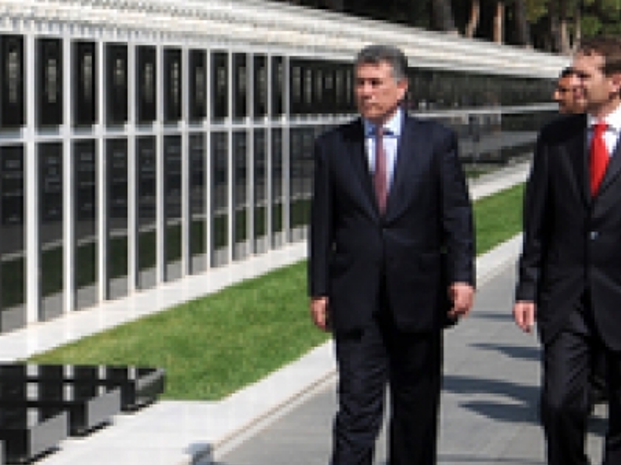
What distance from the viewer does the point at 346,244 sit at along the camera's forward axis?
300 inches

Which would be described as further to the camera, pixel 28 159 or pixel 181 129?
pixel 181 129

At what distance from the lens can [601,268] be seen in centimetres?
701

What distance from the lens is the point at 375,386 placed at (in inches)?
300

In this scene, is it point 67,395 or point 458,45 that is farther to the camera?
point 458,45

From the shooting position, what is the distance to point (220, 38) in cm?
2084

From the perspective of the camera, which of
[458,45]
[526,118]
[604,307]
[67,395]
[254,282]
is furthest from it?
[526,118]

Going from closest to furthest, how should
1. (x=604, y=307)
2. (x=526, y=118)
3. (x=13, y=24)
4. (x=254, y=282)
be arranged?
(x=604, y=307) < (x=13, y=24) < (x=254, y=282) < (x=526, y=118)

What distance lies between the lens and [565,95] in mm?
9531

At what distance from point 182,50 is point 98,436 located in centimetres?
1002

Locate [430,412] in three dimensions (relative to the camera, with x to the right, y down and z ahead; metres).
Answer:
(0.45, 0.68, 7.76)

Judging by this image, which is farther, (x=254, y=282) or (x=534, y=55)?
(x=534, y=55)

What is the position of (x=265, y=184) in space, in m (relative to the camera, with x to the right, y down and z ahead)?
(-0.51, -0.55, 23.20)

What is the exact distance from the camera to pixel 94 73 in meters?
16.7

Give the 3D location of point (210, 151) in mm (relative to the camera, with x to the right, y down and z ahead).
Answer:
(-1004, -815, 20541)

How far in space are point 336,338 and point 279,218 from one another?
16.3m

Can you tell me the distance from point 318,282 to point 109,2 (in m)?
10.00

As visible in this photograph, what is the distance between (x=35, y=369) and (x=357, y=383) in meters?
3.90

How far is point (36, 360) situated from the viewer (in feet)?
43.3

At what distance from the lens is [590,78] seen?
7.00m

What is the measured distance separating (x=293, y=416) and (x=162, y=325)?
438 centimetres

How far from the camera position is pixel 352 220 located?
762 centimetres

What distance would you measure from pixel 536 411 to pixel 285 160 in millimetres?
13256
